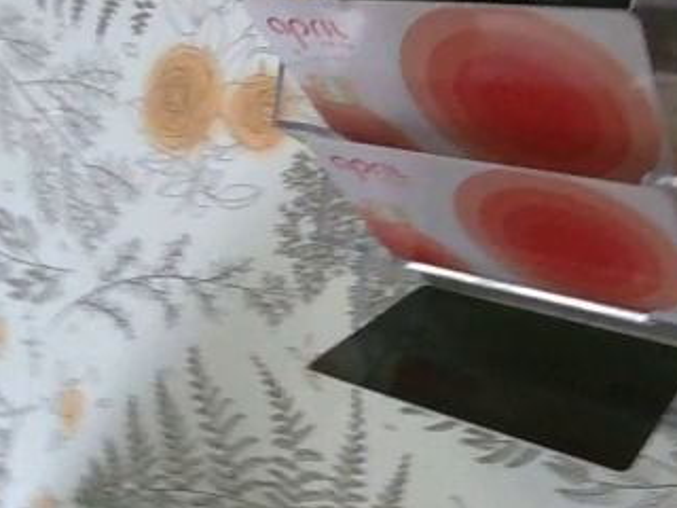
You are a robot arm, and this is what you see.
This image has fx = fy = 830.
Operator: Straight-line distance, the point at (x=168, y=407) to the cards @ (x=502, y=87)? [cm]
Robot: Roughly 20.7 cm.
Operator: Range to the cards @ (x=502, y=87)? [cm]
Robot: Roughly 15.3 cm.
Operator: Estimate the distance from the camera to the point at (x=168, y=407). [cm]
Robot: Roughly 31.6 cm.
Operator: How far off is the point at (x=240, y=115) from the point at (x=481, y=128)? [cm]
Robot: Roughly 15.0 cm.
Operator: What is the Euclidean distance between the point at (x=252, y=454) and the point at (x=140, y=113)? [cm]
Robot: Roughly 13.8 cm.
